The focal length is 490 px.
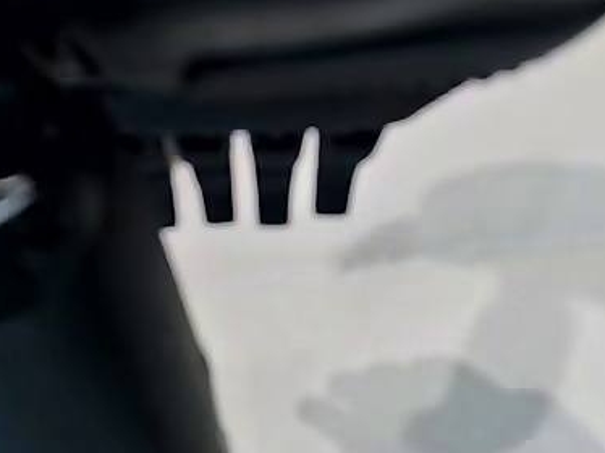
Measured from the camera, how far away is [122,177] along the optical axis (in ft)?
0.197

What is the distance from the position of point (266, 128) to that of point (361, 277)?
221 millimetres

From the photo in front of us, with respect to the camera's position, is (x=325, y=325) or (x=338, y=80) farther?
(x=325, y=325)

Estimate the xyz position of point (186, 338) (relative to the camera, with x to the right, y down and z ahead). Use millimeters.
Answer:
(-17, 17, 71)

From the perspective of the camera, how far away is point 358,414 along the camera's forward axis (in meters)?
0.249

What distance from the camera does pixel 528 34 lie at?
5.8 cm

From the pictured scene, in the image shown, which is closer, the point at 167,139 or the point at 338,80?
the point at 338,80

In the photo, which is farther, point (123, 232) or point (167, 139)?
point (167, 139)

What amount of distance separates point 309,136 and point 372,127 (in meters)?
0.248

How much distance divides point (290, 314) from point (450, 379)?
10.3 centimetres

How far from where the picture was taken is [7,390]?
0.052 meters

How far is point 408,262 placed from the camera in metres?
0.270

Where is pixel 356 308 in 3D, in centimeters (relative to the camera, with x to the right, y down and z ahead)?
(3.0, 4.6, 27.6)

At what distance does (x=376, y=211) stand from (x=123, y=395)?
0.812 feet

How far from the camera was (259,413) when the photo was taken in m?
0.282

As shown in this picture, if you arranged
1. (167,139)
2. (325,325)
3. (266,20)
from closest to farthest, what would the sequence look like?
(266,20) → (167,139) → (325,325)

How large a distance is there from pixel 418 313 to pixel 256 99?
0.213m

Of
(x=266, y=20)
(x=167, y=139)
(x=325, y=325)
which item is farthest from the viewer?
(x=325, y=325)

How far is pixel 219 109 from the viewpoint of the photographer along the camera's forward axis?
0.063 meters

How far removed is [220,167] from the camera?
111 millimetres

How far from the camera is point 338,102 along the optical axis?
66 millimetres

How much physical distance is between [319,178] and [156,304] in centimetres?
7.3

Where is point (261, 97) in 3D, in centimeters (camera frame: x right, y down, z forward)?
(-0.5, -1.6, 6.1)
